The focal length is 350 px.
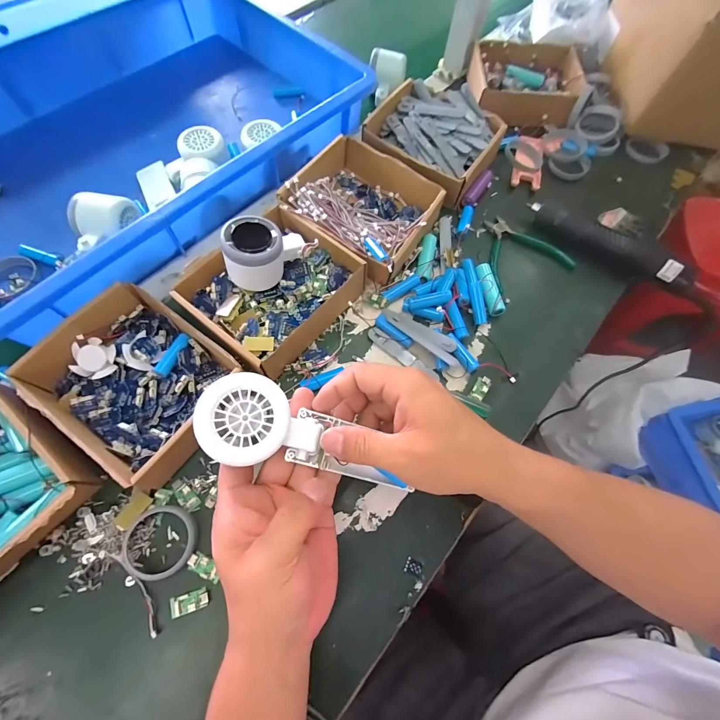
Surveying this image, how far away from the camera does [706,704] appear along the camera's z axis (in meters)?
0.290

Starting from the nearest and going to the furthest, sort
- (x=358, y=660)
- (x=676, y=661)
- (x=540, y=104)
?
(x=358, y=660)
(x=676, y=661)
(x=540, y=104)

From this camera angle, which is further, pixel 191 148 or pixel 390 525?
pixel 191 148

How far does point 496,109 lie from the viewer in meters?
0.522

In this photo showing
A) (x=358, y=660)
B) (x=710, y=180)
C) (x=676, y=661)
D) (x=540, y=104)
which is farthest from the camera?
(x=710, y=180)

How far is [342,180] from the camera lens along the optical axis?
480 mm

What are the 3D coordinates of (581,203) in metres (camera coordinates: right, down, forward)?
(0.313, -0.222, 0.491)

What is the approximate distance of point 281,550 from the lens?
0.206m

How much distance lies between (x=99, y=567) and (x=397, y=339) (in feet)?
1.156

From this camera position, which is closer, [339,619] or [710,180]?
[339,619]

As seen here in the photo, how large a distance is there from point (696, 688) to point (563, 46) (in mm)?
845

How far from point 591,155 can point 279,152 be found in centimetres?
45.5

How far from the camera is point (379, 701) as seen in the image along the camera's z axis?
403 millimetres

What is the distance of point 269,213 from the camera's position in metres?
0.410

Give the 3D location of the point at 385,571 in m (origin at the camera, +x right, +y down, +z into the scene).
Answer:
(0.023, 0.190, 0.310)

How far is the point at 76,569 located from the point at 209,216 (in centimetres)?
38.7

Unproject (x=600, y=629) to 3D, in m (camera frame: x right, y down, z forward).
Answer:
(0.266, 0.298, 0.383)

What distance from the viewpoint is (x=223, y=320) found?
370 millimetres

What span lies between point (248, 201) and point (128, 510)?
15.28 inches

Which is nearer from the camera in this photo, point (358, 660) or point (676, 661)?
point (358, 660)

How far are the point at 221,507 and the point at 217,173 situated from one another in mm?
362

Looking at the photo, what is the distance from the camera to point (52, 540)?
31.0 cm

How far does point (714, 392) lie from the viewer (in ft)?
2.390
